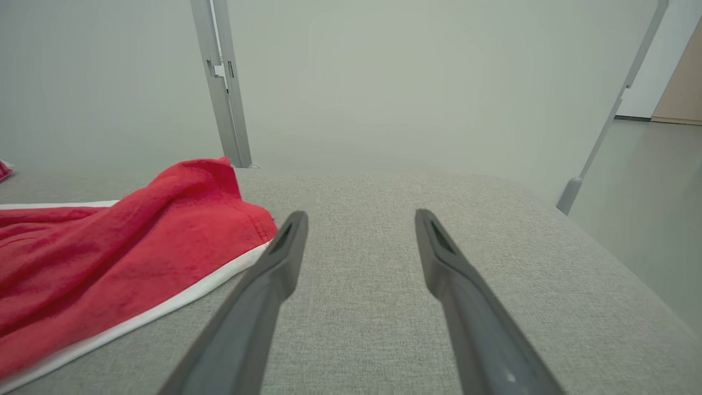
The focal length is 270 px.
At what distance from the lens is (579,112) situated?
69.5 cm

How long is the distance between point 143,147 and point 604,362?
964 mm

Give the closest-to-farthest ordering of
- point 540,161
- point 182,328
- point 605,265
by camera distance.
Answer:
point 182,328
point 605,265
point 540,161

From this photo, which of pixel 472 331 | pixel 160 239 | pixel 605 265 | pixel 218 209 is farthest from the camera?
pixel 605 265

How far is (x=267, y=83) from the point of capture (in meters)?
0.654

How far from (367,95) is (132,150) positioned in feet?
2.160

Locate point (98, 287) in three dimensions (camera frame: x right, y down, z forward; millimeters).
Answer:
(-188, 68, 196)

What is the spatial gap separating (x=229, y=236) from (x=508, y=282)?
0.262 m

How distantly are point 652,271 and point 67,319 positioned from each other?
1.736 metres

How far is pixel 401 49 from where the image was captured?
2.027 ft

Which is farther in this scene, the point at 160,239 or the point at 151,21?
the point at 151,21

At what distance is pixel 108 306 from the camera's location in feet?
0.629

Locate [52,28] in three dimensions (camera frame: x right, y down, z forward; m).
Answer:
(-0.687, -0.388, 0.577)

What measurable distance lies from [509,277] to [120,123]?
91.5 centimetres

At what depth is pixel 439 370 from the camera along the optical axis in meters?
0.187

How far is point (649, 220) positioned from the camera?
1.397 m

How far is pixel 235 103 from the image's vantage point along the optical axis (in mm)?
677

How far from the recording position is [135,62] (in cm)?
62.2

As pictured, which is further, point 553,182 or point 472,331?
point 553,182

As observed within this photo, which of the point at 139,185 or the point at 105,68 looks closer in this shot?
the point at 139,185

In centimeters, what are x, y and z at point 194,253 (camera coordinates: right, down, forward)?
(-13.1, 4.8, 22.7)

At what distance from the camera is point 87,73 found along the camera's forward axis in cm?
63.1

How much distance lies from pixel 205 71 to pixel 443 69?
56.6 cm
